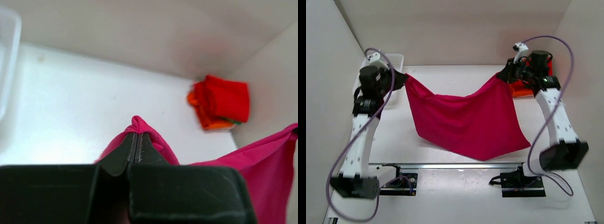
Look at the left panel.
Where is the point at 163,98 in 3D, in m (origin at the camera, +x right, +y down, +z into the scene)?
(0.078, -0.066, 0.784)

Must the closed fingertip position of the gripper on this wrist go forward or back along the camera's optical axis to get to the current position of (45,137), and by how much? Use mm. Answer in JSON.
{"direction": "forward", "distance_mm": 331}

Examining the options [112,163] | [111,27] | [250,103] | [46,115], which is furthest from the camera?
[250,103]

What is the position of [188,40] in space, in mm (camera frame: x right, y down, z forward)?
(169, -286, 716)

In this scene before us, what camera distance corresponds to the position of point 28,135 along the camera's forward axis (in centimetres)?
46.5

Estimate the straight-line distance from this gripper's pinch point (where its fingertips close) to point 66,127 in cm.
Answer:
43.3

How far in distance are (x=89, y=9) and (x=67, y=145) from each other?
40.5 cm

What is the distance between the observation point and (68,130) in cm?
52.0

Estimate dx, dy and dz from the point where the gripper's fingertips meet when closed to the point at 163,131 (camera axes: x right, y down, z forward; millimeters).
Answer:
(72, 49, 542)

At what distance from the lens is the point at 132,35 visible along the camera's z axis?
2.135 ft

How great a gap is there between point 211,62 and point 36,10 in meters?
0.719

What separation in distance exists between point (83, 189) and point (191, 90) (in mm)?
916

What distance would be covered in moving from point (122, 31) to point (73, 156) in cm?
43.7

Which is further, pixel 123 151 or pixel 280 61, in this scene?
pixel 280 61

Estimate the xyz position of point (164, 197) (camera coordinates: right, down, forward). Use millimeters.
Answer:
(3, 14, 30)

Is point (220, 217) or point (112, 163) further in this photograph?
point (112, 163)

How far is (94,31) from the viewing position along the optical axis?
61.2 cm

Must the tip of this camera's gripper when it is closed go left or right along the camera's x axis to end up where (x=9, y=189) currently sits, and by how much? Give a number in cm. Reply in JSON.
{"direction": "left", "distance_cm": 1.8}

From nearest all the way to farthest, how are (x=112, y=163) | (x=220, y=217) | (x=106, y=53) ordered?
(x=220, y=217)
(x=112, y=163)
(x=106, y=53)

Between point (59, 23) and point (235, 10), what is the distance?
588 mm

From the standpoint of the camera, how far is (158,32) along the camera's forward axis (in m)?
0.656

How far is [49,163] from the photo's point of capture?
0.456 meters

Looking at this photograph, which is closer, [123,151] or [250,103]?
[123,151]

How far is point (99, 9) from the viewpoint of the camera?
54.7 centimetres

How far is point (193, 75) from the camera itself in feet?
3.045

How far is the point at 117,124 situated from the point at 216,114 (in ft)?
1.341

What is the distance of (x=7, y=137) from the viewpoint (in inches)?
17.29
